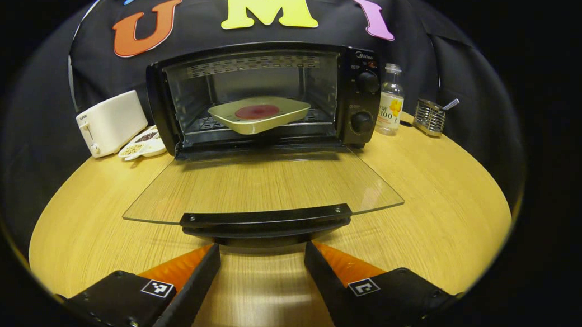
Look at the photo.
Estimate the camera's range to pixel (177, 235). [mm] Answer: Around 140 millimetres
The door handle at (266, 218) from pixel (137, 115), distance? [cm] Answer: Around 55.3 centimetres
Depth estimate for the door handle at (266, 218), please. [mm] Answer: Around 112 millimetres
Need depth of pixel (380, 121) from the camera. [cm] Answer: Around 34.0 centimetres
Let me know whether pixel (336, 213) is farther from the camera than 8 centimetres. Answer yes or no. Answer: Yes
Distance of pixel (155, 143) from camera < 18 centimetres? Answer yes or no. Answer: No
